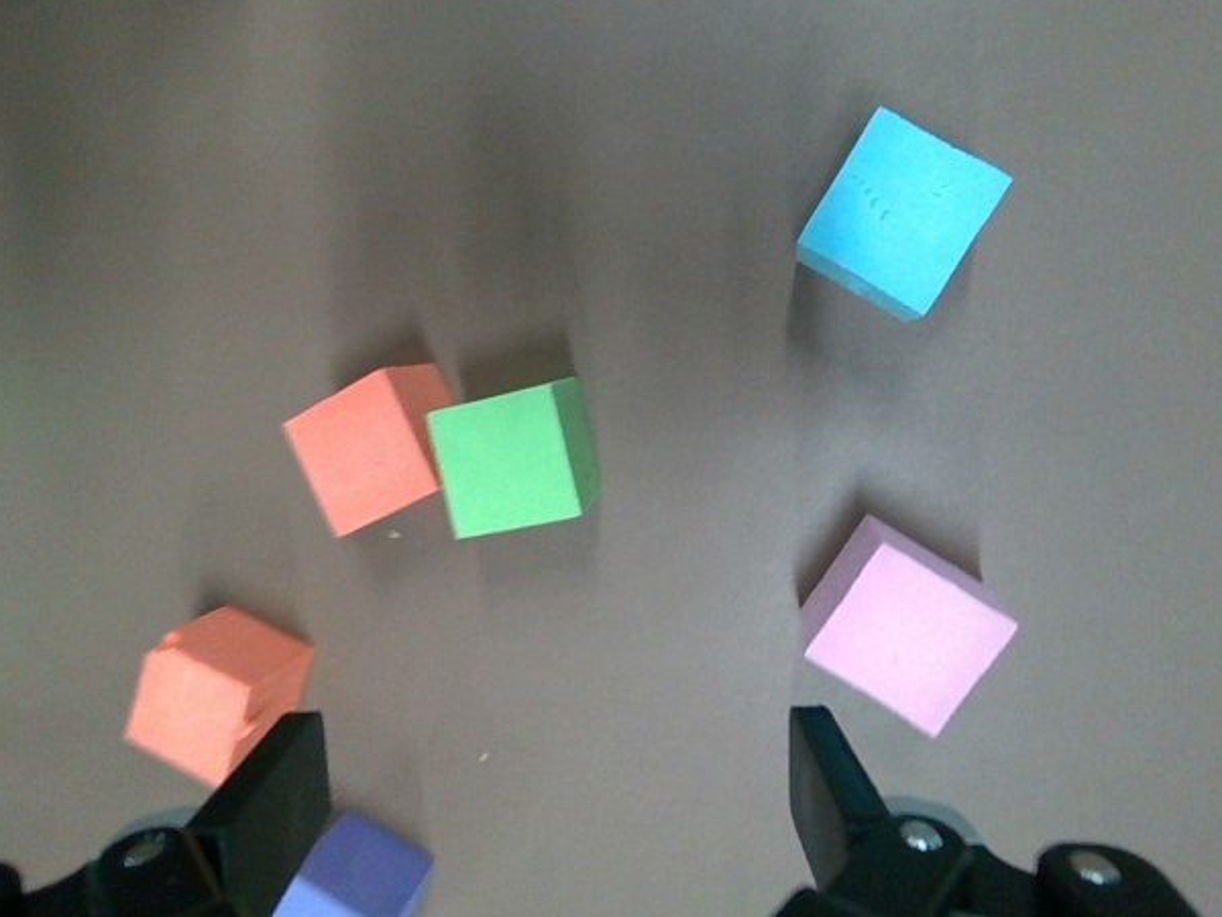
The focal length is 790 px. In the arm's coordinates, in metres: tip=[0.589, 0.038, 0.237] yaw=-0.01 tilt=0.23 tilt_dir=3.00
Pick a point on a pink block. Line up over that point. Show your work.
Pink block: at (903, 626)
Where the gripper would land: (694, 510)
Error right in the image ≈ 0.092 m
Error up in the image ≈ -0.034 m
Image right, in the arm's axes = (cos(yaw), sin(yaw)) = (cos(-0.01), sin(-0.01)) = (1.000, -0.010)
Image up, in the arm's axes = (-sin(yaw), cos(yaw)) = (0.010, 1.000)
Move = error right * image right + error up * image up = 0.092 * (1.000, -0.010) + (-0.034) * (0.010, 1.000) = (0.092, -0.035) m
Target = tip + move = (0.589, 0.038) + (0.092, -0.035) = (0.681, 0.003) m
Distance to move = sqrt(0.092^2 + (-0.035)^2) = 0.098 m
Lined up before moving (within 0.02 m)? 0.098 >= 0.02, so no
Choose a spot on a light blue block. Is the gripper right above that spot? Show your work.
Light blue block: at (907, 204)
Where the gripper would land: (694, 510)
Error right in the image ≈ 0.091 m
Error up in the image ≈ 0.134 m
Image right, in the arm's axes = (cos(yaw), sin(yaw)) = (cos(-0.01), sin(-0.01)) = (1.000, -0.010)
Image up, in the arm's axes = (-sin(yaw), cos(yaw)) = (0.010, 1.000)
Move = error right * image right + error up * image up = 0.091 * (1.000, -0.010) + 0.134 * (0.010, 1.000) = (0.092, 0.133) m
Target = tip + move = (0.589, 0.038) + (0.092, 0.133) = (0.681, 0.171) m
Distance to move = sqrt(0.092^2 + 0.133^2) = 0.162 m
Lined up (within 0.02 m)? 0.162 >= 0.02, so no
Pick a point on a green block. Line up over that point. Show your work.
Green block: at (514, 453)
Where the gripper would land: (694, 510)
Error right in the image ≈ -0.072 m
Error up in the image ≈ 0.035 m
Image right, in the arm's axes = (cos(yaw), sin(yaw)) = (cos(-0.01), sin(-0.01)) = (1.000, -0.010)
Image up, in the arm's axes = (-sin(yaw), cos(yaw)) = (0.010, 1.000)
Move = error right * image right + error up * image up = -0.072 * (1.000, -0.010) + 0.035 * (0.010, 1.000) = (-0.072, 0.036) m
Target = tip + move = (0.589, 0.038) + (-0.072, 0.036) = (0.517, 0.074) m
Distance to move = sqrt((-0.072)^2 + 0.036^2) = 0.080 m
Lined up before moving (within 0.02 m)? 0.080 >= 0.02, so no
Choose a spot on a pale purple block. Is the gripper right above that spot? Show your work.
Pale purple block: at (359, 871)
Where the gripper would land: (694, 510)
Error right in the image ≈ -0.175 m
Error up in the image ≈ -0.193 m
Image right, in the arm's axes = (cos(yaw), sin(yaw)) = (cos(-0.01), sin(-0.01)) = (1.000, -0.010)
Image up, in the arm's axes = (-sin(yaw), cos(yaw)) = (0.010, 1.000)
Move = error right * image right + error up * image up = -0.175 * (1.000, -0.010) + (-0.193) * (0.010, 1.000) = (-0.177, -0.191) m
Target = tip + move = (0.589, 0.038) + (-0.177, -0.191) = (0.412, -0.153) m
Distance to move = sqrt((-0.177)^2 + (-0.191)^2) = 0.260 m
Lined up (within 0.02 m)? 0.260 >= 0.02, so no
